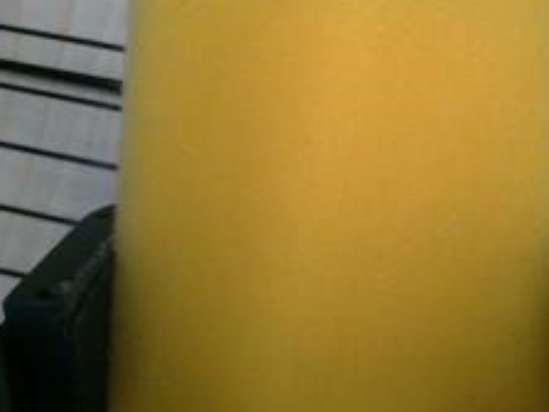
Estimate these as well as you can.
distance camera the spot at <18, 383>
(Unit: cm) approx. 6.9 cm
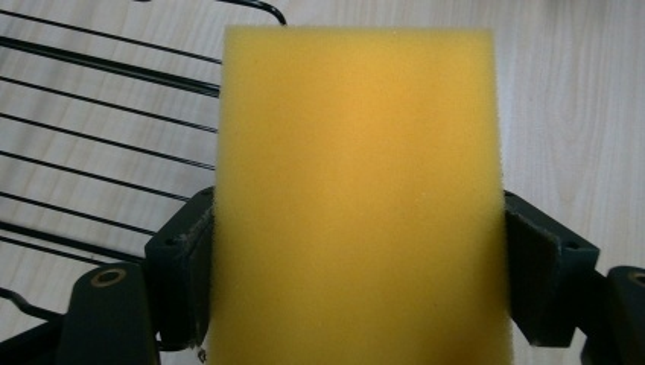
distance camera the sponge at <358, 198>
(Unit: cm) approx. 7.4 cm
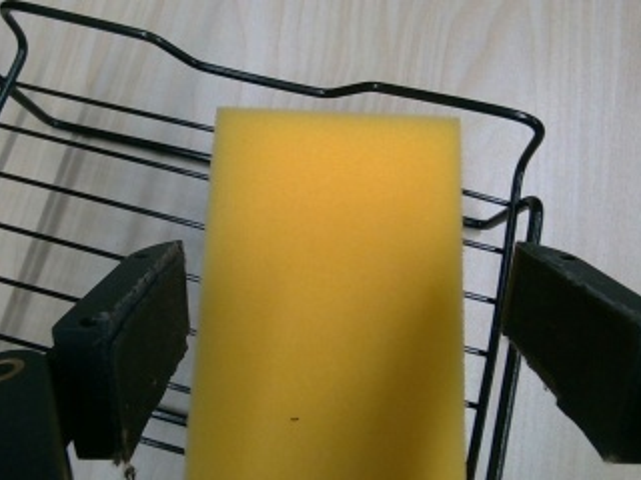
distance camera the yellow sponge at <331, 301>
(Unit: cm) approx. 11.1 cm
